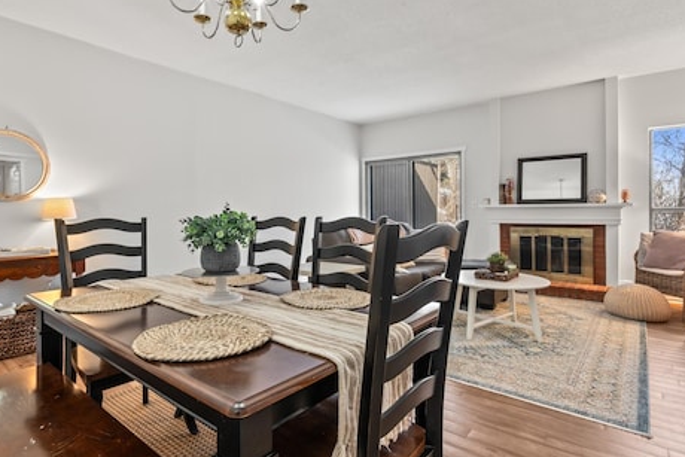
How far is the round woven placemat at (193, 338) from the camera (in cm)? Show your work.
Edges: (133, 351), (269, 328)
Physical span ≈ 37.6 cm
Span in pixels = √((269 − 133)² + (351 − 328)²) = 138 px
Focal length ≈ 410 px
Distance = focal length × physical span ÷ span in pixels = 410 × 37.6 ÷ 138 = 111.7 cm
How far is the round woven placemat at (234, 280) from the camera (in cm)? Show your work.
Edges: (194, 282), (267, 278)
Physical span ≈ 34.0 cm
Span in pixels = √((267 − 194)² + (282 − 278)²) = 73 px
Distance = focal length × physical span ÷ span in pixels = 410 × 34.0 ÷ 73 = 191.0 cm
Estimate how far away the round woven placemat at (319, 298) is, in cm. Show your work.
Edges: (280, 298), (369, 298)
Physical span ≈ 34.0 cm
Span in pixels = 369 − 280 = 89 px
Distance = focal length × physical span ÷ span in pixels = 410 × 34.0 ÷ 89 = 156.6 cm
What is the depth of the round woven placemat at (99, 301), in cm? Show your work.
Edges: (54, 304), (157, 297)
Physical span ≈ 39.0 cm
Span in pixels = √((157 − 54)² + (304 − 297)²) = 103 px
Distance = focal length × physical span ÷ span in pixels = 410 × 39.0 ÷ 103 = 155.2 cm
